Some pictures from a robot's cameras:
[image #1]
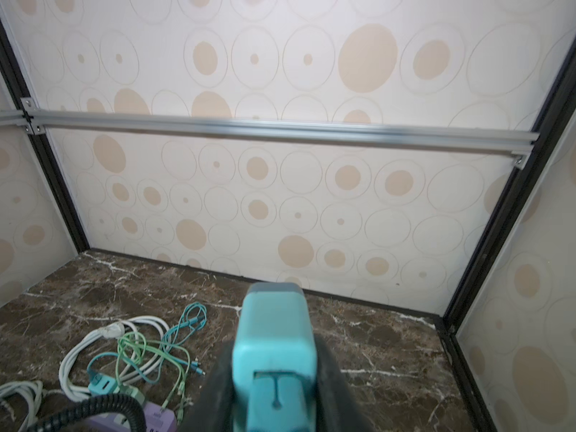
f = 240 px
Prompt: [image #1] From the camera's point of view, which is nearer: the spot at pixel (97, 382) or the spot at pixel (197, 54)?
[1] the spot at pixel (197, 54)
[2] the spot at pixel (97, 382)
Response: 2

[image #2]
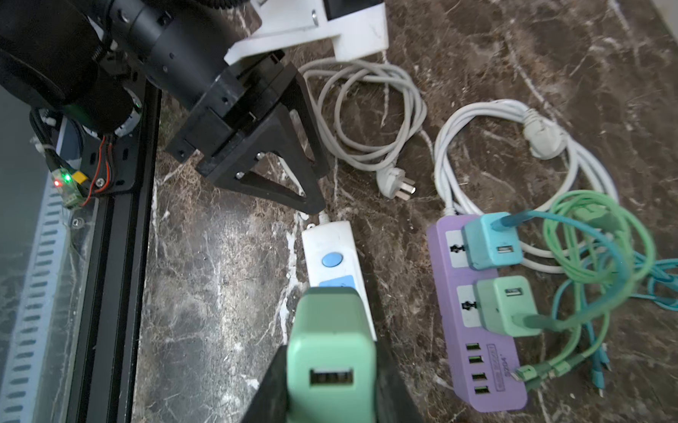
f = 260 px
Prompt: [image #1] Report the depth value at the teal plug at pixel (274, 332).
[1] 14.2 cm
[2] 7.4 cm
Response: 2

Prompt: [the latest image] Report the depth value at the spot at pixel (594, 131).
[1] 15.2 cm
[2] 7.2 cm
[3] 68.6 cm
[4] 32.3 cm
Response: 4

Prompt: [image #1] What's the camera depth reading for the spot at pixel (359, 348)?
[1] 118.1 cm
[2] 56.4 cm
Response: 2

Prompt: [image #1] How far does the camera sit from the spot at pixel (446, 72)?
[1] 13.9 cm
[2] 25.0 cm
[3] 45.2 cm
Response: 3

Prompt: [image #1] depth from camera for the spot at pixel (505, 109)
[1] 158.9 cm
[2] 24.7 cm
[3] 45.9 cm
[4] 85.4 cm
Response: 3

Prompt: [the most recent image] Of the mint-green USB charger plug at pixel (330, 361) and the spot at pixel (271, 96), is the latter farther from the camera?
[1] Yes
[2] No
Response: 1

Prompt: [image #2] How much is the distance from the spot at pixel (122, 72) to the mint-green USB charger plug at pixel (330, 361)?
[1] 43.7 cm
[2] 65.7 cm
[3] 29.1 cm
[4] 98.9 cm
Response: 1

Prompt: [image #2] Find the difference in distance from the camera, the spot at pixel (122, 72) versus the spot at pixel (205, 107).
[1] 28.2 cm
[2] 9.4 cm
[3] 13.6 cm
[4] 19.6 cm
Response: 4

